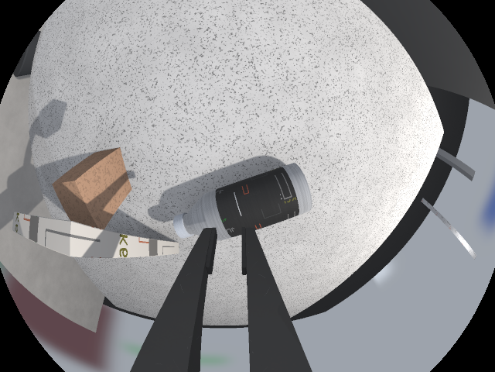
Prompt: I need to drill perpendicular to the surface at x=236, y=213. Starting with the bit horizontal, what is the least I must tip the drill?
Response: 59°.

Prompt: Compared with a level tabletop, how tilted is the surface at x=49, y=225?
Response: 52°.

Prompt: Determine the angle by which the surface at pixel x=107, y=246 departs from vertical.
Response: 0°.

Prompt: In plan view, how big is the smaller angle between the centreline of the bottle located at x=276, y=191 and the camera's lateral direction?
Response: 17°.

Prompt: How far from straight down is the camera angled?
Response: 32°.

